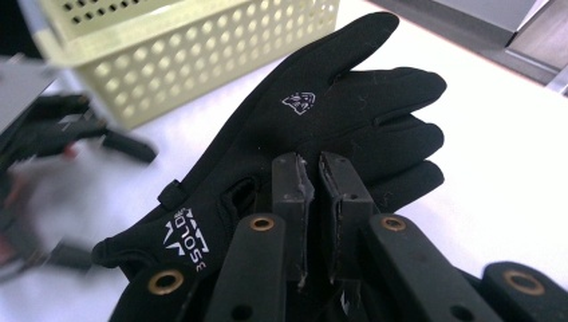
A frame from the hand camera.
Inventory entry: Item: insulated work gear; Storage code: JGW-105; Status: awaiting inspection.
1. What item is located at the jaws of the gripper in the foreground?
The jaws are positioned at a black glove with white markings.
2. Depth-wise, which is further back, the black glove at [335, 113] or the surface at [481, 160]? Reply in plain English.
Between the black glove at [335, 113] and the surface at [481, 160], the one lying at greater depth is the surface at [481, 160].
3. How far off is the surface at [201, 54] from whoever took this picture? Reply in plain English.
From the look of it, the surface at [201, 54] is 26.6 centimetres from the camera.
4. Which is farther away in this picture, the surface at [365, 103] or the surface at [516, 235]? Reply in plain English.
Between the surface at [365, 103] and the surface at [516, 235], the greater distance from the camera belongs to the surface at [516, 235].
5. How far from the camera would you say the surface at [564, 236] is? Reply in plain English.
The estimated depth of the surface at [564, 236] from the camera is 21.1 centimetres.
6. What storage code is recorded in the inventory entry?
JGW-105
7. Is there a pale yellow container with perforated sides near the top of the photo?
Yes, there is.
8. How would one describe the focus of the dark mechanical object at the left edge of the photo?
Blurred and out of focus
